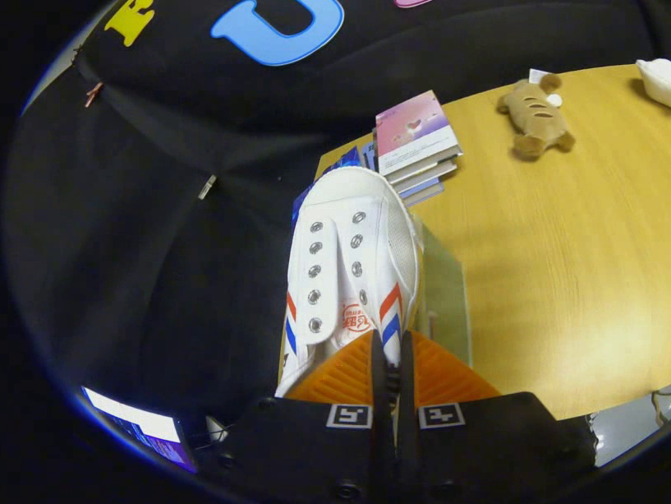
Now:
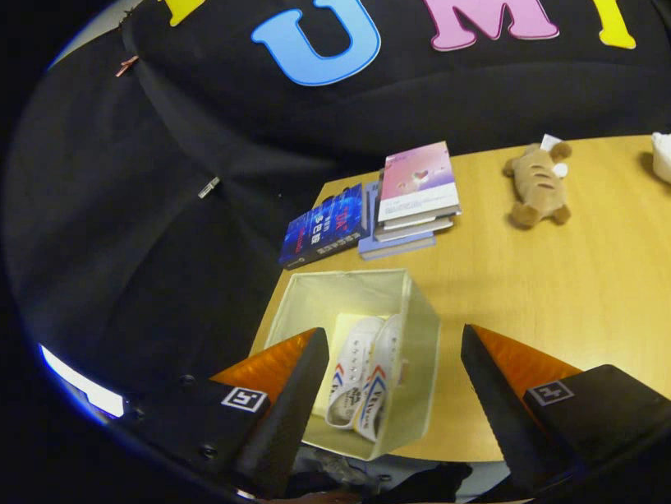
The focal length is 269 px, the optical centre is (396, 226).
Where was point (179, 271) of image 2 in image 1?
[198, 274]
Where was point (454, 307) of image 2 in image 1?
[475, 249]
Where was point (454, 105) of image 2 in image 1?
[431, 56]
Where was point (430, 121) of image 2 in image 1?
[411, 76]
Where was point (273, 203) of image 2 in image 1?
[275, 188]
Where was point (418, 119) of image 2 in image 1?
[399, 76]
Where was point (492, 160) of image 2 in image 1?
[483, 101]
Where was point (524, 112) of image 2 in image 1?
[503, 53]
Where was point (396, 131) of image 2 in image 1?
[379, 91]
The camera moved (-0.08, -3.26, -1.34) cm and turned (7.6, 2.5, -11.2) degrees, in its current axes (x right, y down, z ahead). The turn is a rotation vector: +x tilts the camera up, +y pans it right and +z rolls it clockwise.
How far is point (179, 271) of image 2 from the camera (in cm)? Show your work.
Same point in image 1: (198, 274)
Lens distortion: too large to triangulate
Depth ~ 67.6 cm
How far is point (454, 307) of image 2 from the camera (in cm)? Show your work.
Same point in image 1: (475, 249)
Lens distortion: too large to triangulate
Depth ~ 43.7 cm
